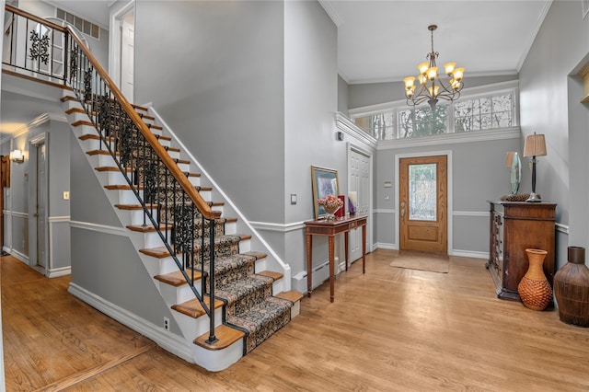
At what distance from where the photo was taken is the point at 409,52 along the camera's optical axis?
4.98 meters

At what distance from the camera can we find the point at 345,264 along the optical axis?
14.9 ft

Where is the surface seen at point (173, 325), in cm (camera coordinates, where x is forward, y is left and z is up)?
(233, 99, -106)

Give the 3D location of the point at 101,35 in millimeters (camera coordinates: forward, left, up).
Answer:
(6117, 4156, 3462)

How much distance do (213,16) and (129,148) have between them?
2.14 metres

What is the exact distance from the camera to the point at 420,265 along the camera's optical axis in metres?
4.89

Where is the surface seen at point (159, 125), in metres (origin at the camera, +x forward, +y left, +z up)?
(4.34, 2.06, 1.08)

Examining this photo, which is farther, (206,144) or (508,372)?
(206,144)

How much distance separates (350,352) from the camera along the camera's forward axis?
2287 mm

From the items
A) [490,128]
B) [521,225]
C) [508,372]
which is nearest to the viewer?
[508,372]

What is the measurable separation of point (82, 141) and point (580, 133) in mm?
5391

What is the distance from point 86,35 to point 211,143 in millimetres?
4655

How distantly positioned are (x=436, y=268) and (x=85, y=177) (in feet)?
17.0

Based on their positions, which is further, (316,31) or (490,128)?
(490,128)

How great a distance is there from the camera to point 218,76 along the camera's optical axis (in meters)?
3.65

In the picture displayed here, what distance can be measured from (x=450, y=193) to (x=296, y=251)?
3977 mm

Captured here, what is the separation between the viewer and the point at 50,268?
4418mm

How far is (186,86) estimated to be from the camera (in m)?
4.00

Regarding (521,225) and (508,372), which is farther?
(521,225)

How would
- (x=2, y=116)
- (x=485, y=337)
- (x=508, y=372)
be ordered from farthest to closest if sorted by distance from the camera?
(x=2, y=116)
(x=485, y=337)
(x=508, y=372)

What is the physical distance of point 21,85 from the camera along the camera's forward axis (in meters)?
3.32

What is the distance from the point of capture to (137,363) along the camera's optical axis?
2168mm

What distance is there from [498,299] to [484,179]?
9.30ft
